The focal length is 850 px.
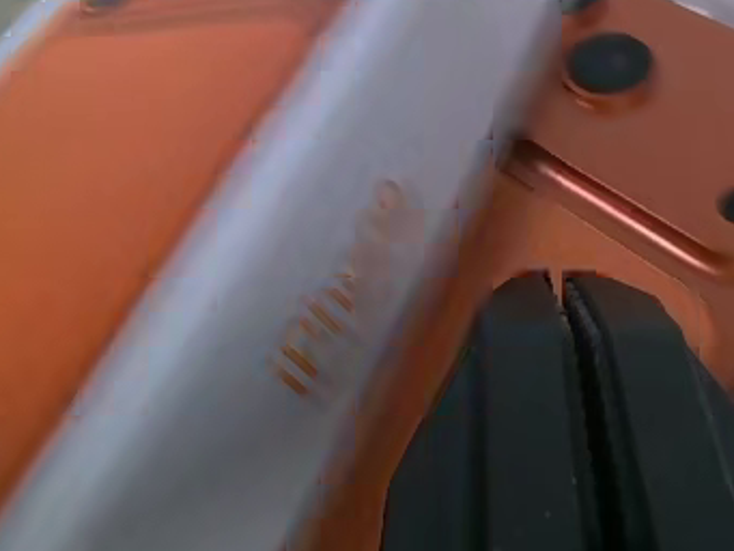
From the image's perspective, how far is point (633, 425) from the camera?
63 mm

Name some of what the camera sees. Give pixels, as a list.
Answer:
- phone [707, 149]

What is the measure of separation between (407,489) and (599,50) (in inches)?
3.82

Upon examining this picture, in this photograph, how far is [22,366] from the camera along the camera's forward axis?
10.3 cm

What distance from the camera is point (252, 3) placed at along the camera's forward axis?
0.131 metres

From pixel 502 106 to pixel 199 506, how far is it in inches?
3.00

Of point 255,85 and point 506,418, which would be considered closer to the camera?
point 506,418

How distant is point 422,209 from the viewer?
0.391ft

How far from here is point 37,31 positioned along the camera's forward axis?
16.5 cm

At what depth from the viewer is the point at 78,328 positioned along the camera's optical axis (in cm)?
10.3

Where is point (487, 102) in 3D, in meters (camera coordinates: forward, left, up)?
(0.131, -0.019, 0.027)

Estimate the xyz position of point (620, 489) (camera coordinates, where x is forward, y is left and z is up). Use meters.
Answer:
(0.060, -0.018, -0.016)

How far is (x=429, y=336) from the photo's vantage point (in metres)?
0.118

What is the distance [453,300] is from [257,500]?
3.9cm

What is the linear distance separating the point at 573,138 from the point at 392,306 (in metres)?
0.042

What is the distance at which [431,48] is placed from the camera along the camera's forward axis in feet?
0.391

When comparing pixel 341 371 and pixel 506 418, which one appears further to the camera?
pixel 341 371
